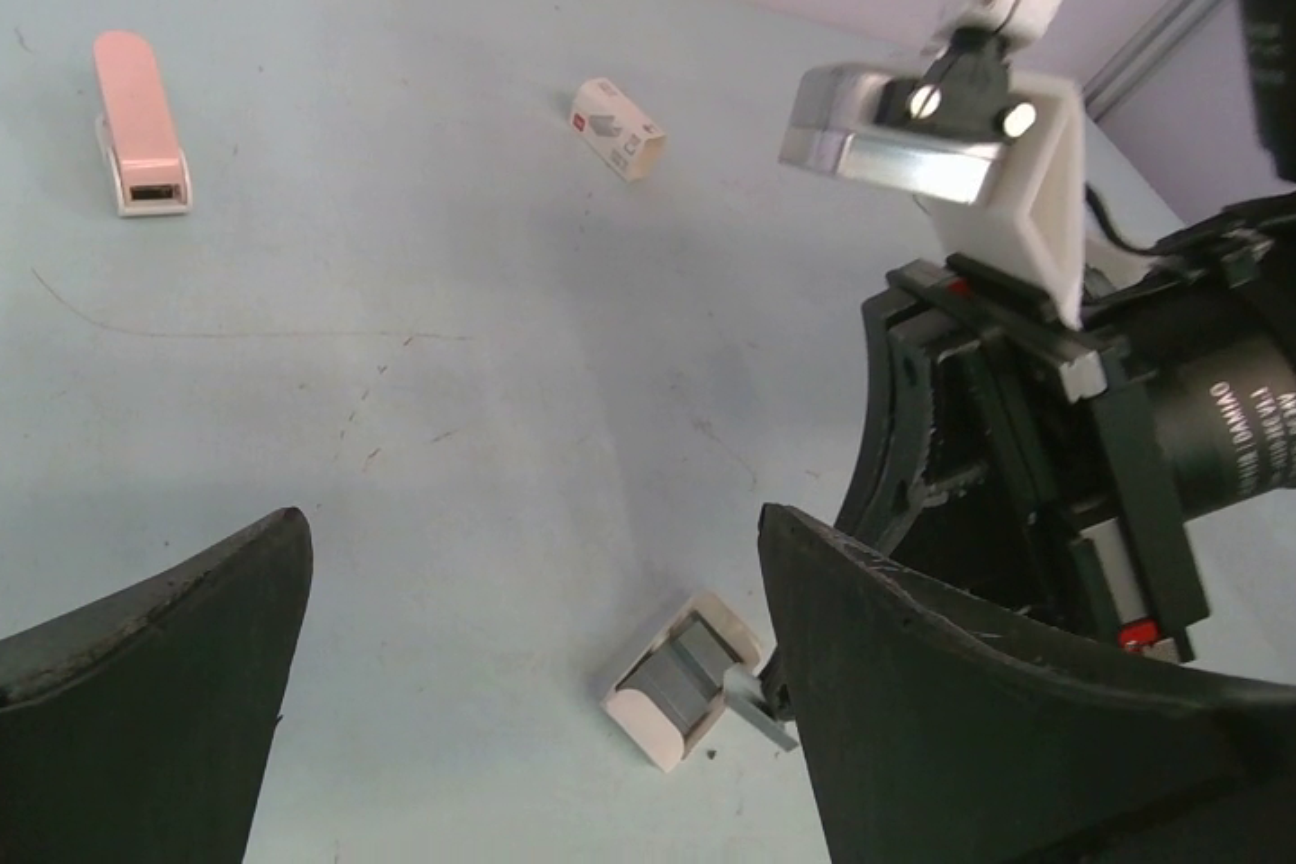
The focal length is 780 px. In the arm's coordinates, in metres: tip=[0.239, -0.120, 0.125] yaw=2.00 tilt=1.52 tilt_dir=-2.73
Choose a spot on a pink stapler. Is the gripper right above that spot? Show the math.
Pink stapler: pixel (137, 139)
Going straight down, the gripper lands at: (411, 709)
Gap right in the picture ≈ -0.132 m
Gap up in the picture ≈ 0.189 m
Picture right, in the arm's axes = (cos(yaw), sin(yaw)) = (cos(2.00), sin(2.00)) = (-0.416, 0.909)
Picture up, in the arm's axes = (-sin(yaw), cos(yaw)) = (-0.909, -0.416)
Move = gap right × picture right + gap up × picture up = -0.132 × (-0.416, 0.909) + 0.189 × (-0.909, -0.416) = (-0.117, -0.199) m
Target = tip + move = (0.239, -0.120) + (-0.117, -0.199) = (0.122, -0.319) m
Length of the move = √((-0.117)² + (-0.199)²) = 0.231 m
Lined up (within 0.02 m)? 0.231 ≥ 0.02, so no
